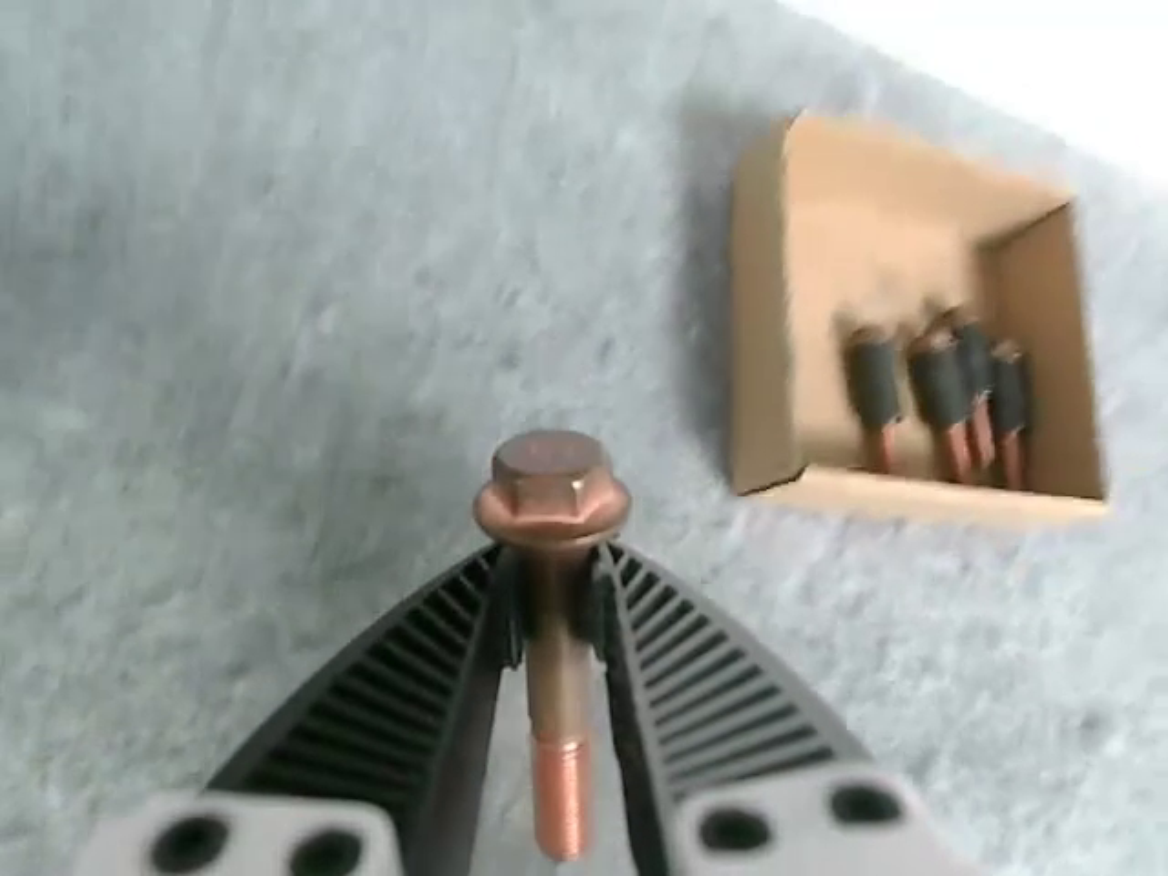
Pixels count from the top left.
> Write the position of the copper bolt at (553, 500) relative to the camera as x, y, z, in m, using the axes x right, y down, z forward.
-0.004, 0.009, 0.115
